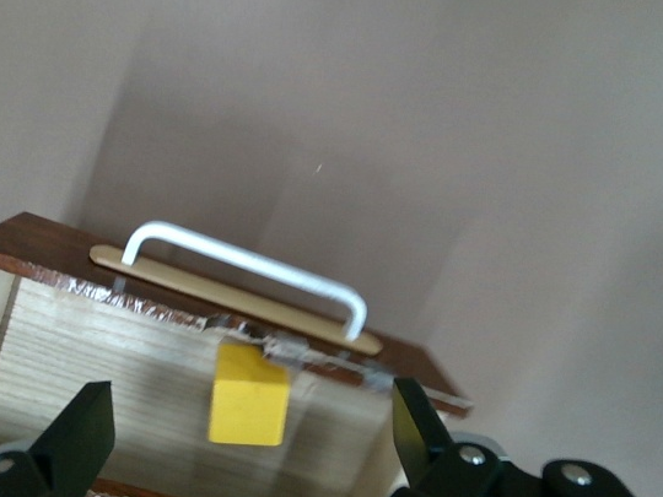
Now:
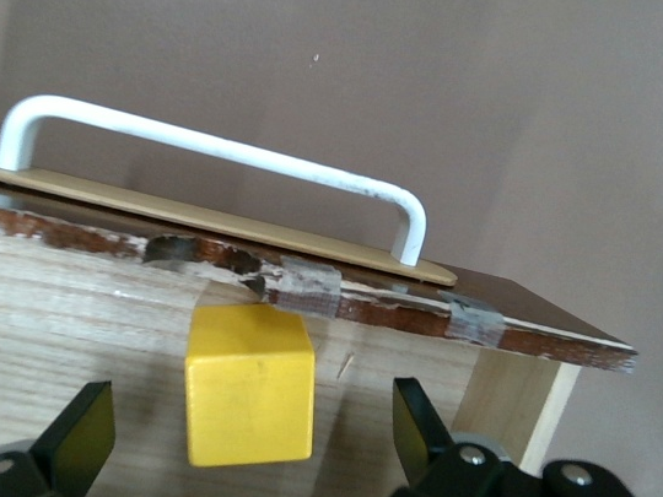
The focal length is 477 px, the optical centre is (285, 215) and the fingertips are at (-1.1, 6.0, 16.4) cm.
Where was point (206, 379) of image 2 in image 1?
[224, 393]
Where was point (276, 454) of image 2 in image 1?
[259, 441]
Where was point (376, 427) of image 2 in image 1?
[322, 431]
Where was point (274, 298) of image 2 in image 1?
[268, 356]
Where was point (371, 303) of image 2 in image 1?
[320, 366]
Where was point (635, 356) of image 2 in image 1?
[472, 408]
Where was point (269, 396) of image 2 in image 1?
[259, 407]
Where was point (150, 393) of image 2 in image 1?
[183, 393]
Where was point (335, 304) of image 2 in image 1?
[301, 364]
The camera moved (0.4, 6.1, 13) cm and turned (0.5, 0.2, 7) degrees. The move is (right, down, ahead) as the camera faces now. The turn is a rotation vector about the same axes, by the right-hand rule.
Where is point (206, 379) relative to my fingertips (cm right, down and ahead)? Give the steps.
Same point in image 1: (224, 393)
Lens distortion: small
Without the rotation = (224, 393) rotated by (-0.5, -0.2, -7) degrees = (245, 404)
Shift in x = 245 - 206 = 39 px
Pixels from centre = 245 - 285 = -40 px
Depth = (focal length · move right - pixels from centre · move ahead) / shift = (477 · 0.4 - (-40) · 13) / 39 = (190.8 - (-520)) / 39 = 710.8 / 39 = 18.2 cm
Right of the camera = (x - centre x) · depth / focal length = (206 - 285) · 18.2 / 477 = -3.0 cm
Down from the camera = (y - centre y) · depth / focal length = (379 - 215) · 18.2 / 477 = 6.3 cm
From the fingertips = (right, down, depth) - fingertips = (-3.0, 6.3, 18.2) - (-1.1, 6.0, 16.4) = (-1.9, 0.3, 1.8) cm
Would the fingertips close on that exact spot? no
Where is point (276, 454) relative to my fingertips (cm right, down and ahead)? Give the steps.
Same point in image 1: (259, 441)
Lens distortion: small
Without the rotation = (259, 441) rotated by (-0.5, -0.2, -7) degrees = (285, 448)
Shift in x = 285 - 276 = 9 px, too small to triangulate
Depth by eye ≈ 18.6 cm
Right of the camera = (x - centre x) · depth / focal length = (276 - 285) · 18.6 / 477 = -0.4 cm
Down from the camera = (y - centre y) · depth / focal length = (454 - 215) · 18.6 / 477 = 9.3 cm
From the fingertips = (right, down, depth) - fingertips = (-0.4, 9.3, 18.6) - (-1.1, 6.0, 16.4) = (0.7, 3.3, 2.2) cm
Would the fingertips close on that exact spot? no
